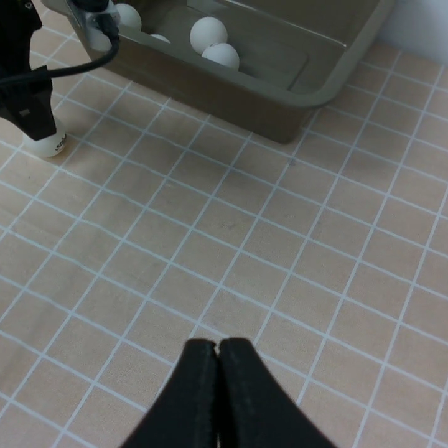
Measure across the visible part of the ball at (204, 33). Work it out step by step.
True span ≈ 3.9 cm
Edges: (190, 41), (223, 25)
Apparent span = √((223 − 190)² + (41 − 25)²) = 37 px
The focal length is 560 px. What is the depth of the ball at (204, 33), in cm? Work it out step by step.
Distance from the camera = focal length × true span / apparent span = 560 × 3.9 / 37 = 59.0 cm
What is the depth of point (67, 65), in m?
0.615
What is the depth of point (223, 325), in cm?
46.0
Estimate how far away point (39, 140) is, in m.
0.499
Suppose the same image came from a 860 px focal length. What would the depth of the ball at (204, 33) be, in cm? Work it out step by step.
Distance from the camera = focal length × true span / apparent span = 860 × 3.9 / 37 = 90.6 cm
